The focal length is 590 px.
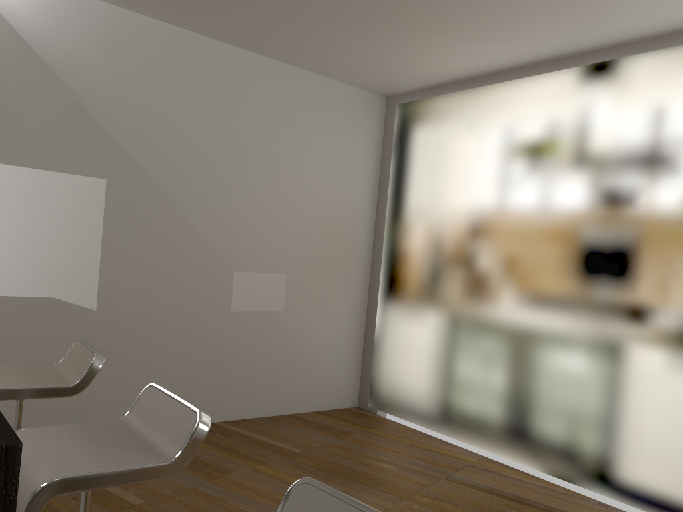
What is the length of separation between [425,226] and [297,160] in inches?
45.2

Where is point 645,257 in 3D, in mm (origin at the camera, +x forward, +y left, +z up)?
(3390, -1741, -10)

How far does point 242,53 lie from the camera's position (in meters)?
4.33

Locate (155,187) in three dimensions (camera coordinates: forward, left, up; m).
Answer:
(3.98, 1.25, 0.46)

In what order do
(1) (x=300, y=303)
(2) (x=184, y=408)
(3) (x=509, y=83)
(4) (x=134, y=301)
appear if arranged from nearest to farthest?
(2) (x=184, y=408), (4) (x=134, y=301), (3) (x=509, y=83), (1) (x=300, y=303)

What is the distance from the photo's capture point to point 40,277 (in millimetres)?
3566

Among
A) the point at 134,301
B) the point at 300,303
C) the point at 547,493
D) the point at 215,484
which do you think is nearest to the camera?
the point at 215,484

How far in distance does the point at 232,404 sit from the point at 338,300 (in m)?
1.23

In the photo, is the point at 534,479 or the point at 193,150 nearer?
the point at 534,479

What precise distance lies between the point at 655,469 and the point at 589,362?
67 centimetres

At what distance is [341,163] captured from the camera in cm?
497

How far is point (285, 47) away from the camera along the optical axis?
4.21 metres

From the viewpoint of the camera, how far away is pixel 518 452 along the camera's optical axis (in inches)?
155

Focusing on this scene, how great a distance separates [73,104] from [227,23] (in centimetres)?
110

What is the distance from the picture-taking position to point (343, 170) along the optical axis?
16.3 ft

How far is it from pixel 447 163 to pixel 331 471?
2.43 m

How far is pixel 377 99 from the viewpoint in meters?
5.17

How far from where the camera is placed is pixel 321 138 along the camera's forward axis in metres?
4.82

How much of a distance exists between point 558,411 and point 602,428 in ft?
0.95

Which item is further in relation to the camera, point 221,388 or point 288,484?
point 221,388

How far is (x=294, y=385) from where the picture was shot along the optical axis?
4786 mm

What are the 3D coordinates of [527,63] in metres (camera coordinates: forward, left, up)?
(4.09, -1.29, 1.33)

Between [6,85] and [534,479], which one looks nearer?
[6,85]
